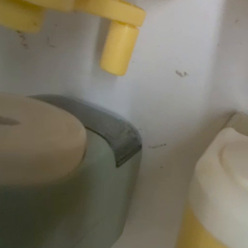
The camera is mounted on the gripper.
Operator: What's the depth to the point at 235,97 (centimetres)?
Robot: 14.1 centimetres
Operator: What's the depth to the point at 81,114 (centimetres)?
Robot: 15.6 centimetres
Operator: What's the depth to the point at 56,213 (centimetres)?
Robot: 11.5 centimetres
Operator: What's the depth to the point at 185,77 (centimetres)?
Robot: 15.0 centimetres
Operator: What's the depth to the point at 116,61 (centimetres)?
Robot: 13.7 centimetres
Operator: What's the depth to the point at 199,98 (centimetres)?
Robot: 14.9 centimetres
